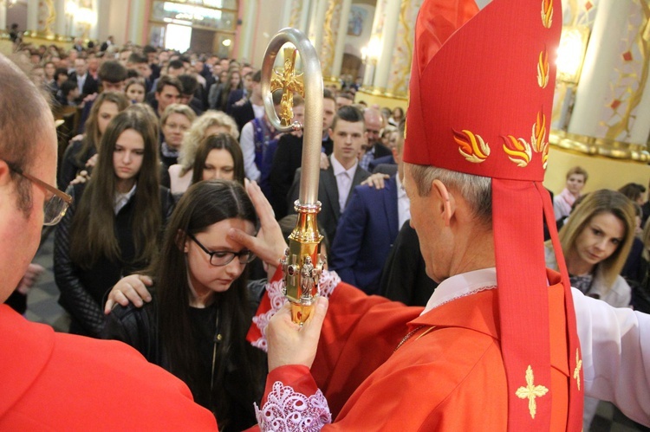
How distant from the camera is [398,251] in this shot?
2682mm

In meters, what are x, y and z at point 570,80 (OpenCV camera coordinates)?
(2.53, -1.39, 5.96)

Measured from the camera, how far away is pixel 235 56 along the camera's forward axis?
29047mm

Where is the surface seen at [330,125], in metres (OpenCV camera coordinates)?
(0.05, -0.77, 4.95)

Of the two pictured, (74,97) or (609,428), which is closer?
(609,428)

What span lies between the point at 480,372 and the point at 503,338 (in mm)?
85

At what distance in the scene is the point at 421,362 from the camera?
1126mm

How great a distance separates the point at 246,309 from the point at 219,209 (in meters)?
0.37

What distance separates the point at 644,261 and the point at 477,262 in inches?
103

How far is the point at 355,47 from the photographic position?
29.2 m

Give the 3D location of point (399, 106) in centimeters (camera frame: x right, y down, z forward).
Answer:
(134, -195, 1036)

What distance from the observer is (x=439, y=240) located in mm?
1340

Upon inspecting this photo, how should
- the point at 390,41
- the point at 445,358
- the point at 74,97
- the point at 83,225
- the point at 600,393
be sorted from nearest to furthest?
1. the point at 445,358
2. the point at 600,393
3. the point at 83,225
4. the point at 74,97
5. the point at 390,41

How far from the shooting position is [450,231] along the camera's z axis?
1314mm

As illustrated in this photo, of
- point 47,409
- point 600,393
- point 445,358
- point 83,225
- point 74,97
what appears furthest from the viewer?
point 74,97

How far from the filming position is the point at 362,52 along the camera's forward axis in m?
29.0

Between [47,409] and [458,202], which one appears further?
[458,202]

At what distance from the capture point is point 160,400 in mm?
864

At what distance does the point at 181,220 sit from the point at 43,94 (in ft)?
3.55

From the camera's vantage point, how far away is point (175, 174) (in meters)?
3.56

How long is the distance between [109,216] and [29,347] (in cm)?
203

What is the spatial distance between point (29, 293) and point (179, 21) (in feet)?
91.0

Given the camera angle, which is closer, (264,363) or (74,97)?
(264,363)
